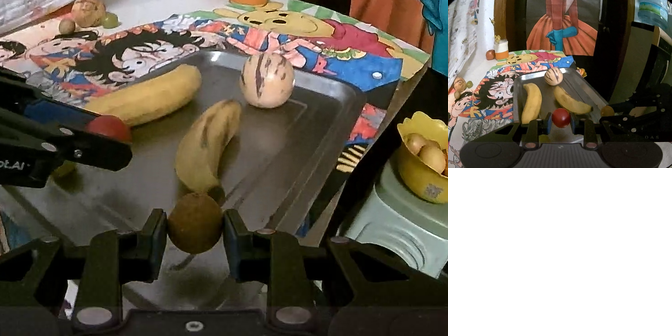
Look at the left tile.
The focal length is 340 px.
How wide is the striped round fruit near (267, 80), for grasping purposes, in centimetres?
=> 4.8 cm or so.
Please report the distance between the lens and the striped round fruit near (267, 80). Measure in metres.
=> The striped round fruit near (267, 80) sits about 0.279 m away.
